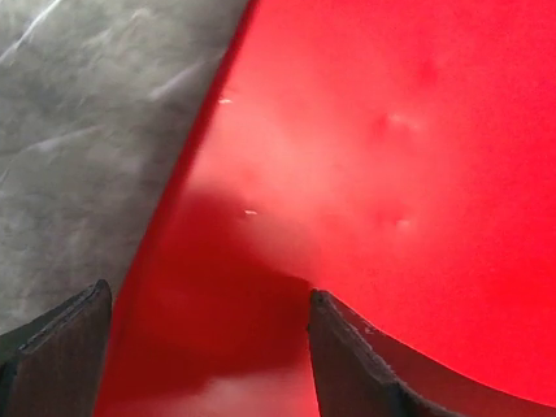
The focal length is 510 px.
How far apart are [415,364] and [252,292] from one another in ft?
0.239

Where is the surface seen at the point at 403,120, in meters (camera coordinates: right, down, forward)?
(0.039, -0.027, 0.164)

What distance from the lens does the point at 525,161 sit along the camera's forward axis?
0.176m

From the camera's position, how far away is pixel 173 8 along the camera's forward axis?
0.182 meters

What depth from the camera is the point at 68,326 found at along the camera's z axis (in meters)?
0.106

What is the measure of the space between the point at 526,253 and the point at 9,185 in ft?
0.580

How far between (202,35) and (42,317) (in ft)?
0.404

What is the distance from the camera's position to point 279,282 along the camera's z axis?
15.9 cm

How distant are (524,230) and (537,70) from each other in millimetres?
52

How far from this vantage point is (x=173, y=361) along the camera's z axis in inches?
5.99

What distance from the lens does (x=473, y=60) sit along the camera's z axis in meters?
0.169

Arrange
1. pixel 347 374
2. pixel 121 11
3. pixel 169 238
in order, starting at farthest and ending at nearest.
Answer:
pixel 121 11 > pixel 169 238 > pixel 347 374

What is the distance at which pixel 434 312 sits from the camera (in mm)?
173

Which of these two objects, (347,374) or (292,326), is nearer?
(347,374)

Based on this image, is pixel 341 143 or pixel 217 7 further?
pixel 217 7

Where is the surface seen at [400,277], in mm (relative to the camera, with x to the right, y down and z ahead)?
(40, 23, 169)

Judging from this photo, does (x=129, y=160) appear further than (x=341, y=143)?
Yes

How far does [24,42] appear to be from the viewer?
0.515ft

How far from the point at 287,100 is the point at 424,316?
3.29 inches

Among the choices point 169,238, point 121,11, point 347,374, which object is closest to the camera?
point 347,374

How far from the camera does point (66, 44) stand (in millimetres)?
165

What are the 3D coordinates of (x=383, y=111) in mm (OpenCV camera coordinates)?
(32, -30, 162)

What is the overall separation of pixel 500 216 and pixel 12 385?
0.155 m
